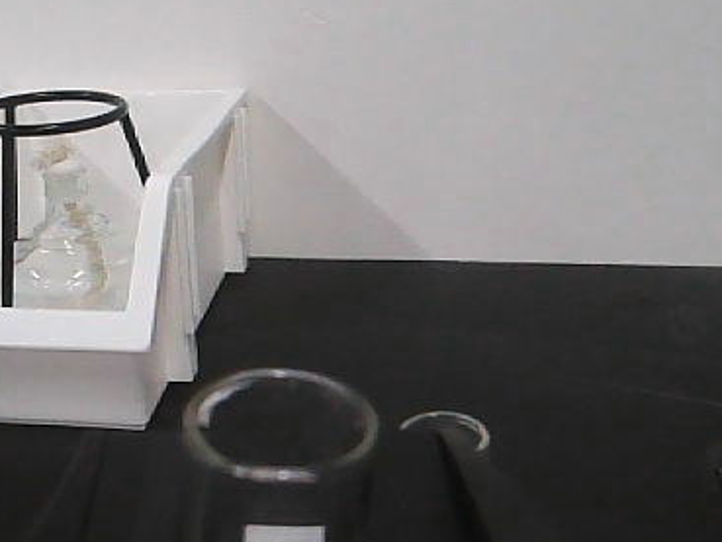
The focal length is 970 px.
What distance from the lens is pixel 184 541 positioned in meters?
0.093

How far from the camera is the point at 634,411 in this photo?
1.500 feet

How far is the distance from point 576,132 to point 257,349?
0.763 ft

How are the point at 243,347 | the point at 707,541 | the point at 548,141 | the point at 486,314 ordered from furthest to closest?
the point at 548,141
the point at 486,314
the point at 243,347
the point at 707,541

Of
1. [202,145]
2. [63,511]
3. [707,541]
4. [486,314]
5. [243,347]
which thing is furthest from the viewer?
[486,314]

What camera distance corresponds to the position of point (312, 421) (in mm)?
102

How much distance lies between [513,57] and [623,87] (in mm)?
64

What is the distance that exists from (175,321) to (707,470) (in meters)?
0.235

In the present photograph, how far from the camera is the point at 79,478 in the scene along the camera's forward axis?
4.00 inches

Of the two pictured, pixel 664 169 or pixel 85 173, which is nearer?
pixel 85 173

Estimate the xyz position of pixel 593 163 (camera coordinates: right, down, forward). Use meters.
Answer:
(0.137, -0.064, 0.594)

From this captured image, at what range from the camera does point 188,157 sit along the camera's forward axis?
450mm

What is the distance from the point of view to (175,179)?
426 millimetres

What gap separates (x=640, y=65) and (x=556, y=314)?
0.152 meters

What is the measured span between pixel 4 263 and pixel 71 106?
10.7 centimetres

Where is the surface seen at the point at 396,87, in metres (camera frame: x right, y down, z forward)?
(0.021, -0.110, 0.583)

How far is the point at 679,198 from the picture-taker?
1.963 ft

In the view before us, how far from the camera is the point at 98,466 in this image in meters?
0.103

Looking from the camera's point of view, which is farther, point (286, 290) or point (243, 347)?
point (286, 290)

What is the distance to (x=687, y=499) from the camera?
1.303 feet

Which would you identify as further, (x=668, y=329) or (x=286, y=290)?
(x=286, y=290)

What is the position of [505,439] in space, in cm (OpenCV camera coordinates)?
(6.2, 7.3, 43.4)

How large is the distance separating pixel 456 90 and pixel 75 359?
11.25 inches
